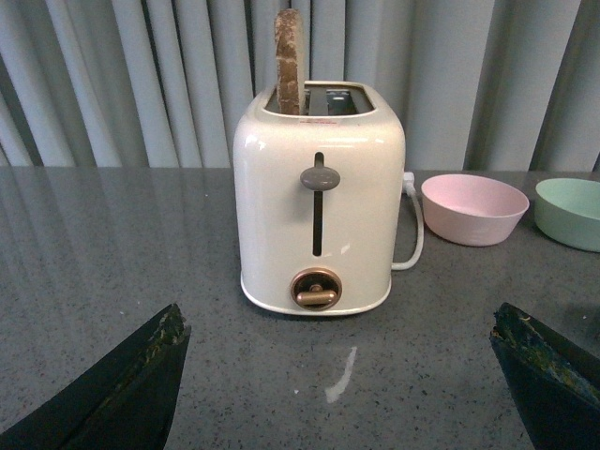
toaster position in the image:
[319, 197]
